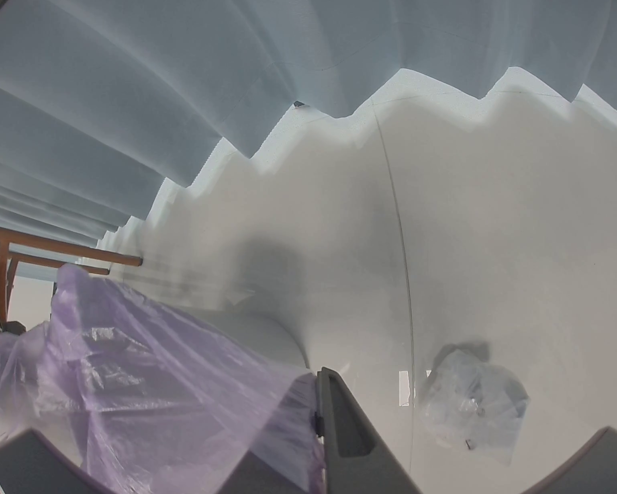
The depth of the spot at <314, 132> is 32.4cm.
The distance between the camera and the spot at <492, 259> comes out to 16.9cm.
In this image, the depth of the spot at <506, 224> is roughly 16.9cm.
